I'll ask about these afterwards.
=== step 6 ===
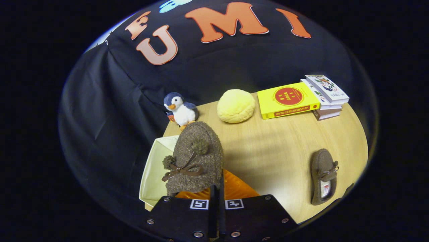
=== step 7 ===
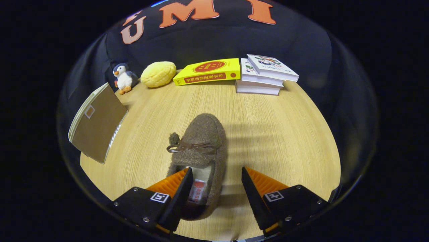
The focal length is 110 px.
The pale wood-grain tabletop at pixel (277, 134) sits 25 cm from the camera.
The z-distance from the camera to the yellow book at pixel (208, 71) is 37 cm.
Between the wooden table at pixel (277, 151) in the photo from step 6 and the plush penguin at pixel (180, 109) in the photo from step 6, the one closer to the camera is the wooden table.
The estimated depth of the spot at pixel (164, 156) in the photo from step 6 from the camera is 38 cm.
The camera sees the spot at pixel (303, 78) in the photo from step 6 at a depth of 46 cm.
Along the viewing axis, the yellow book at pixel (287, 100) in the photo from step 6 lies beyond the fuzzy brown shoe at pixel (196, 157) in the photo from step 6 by 27 cm.
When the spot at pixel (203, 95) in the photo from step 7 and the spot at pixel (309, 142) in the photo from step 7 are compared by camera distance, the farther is the spot at pixel (203, 95) in the photo from step 7.
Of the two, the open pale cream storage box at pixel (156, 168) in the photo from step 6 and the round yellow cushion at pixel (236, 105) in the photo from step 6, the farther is the round yellow cushion.
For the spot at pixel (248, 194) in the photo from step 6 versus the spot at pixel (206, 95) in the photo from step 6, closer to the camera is the spot at pixel (248, 194) in the photo from step 6.
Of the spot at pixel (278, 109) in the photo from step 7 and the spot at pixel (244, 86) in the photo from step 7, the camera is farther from the spot at pixel (244, 86) in the photo from step 7.
